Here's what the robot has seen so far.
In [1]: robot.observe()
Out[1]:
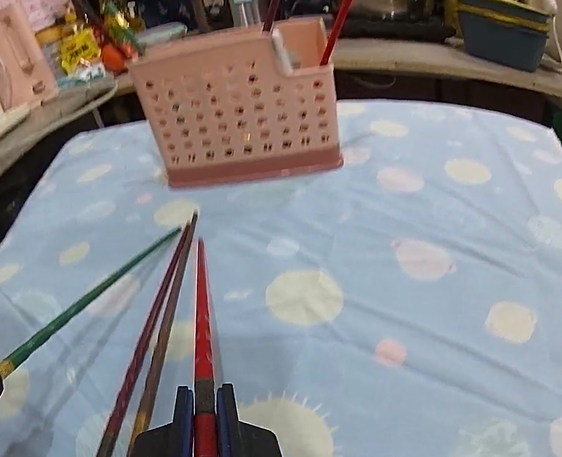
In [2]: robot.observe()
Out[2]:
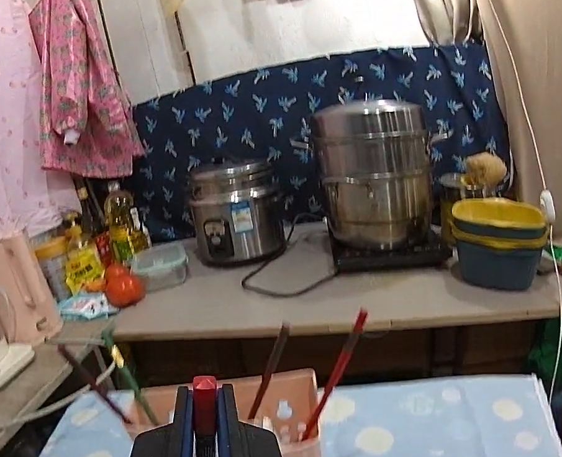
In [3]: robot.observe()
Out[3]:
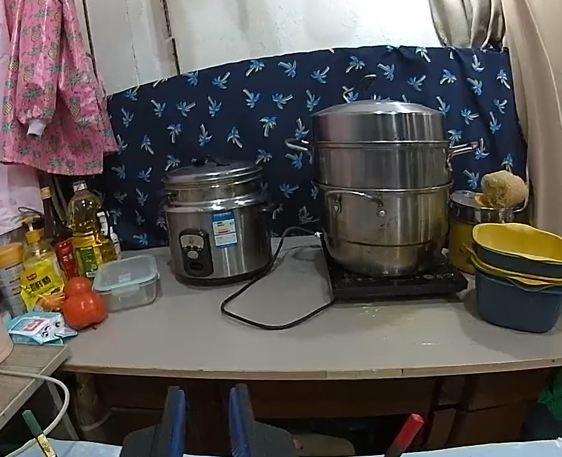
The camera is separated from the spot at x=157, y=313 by 29.6 inches.
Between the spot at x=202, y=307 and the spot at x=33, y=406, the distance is 15.5 inches.
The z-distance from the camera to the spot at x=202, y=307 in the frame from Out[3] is 30.2 inches.
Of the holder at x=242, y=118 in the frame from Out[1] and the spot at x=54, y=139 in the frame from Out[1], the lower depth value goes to the holder at x=242, y=118 in the frame from Out[1].
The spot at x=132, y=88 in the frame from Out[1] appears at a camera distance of 28.8 inches.
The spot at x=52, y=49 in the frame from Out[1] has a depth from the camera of 32.9 inches.
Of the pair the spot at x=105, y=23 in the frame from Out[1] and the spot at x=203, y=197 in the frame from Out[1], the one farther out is the spot at x=105, y=23 in the frame from Out[1].
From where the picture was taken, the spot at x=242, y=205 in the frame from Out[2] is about 38.0 inches away.
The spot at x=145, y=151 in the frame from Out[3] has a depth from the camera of 42.8 inches.
